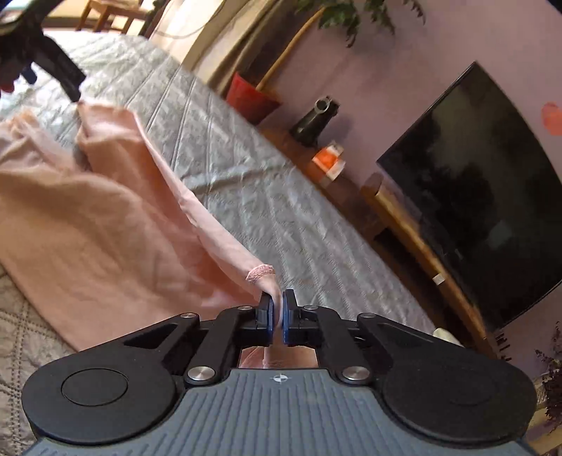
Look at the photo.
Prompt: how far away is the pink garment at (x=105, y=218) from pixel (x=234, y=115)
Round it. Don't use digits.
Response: Forty-three centimetres

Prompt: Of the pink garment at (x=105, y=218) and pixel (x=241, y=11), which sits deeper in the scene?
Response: Pixel (x=241, y=11)

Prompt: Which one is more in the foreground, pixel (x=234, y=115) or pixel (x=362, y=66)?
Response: Pixel (x=234, y=115)

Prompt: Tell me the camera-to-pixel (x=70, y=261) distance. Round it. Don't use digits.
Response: Fourteen centimetres

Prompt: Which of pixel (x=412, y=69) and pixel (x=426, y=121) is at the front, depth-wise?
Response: Pixel (x=426, y=121)

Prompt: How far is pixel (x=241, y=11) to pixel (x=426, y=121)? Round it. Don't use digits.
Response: Ninety-four centimetres

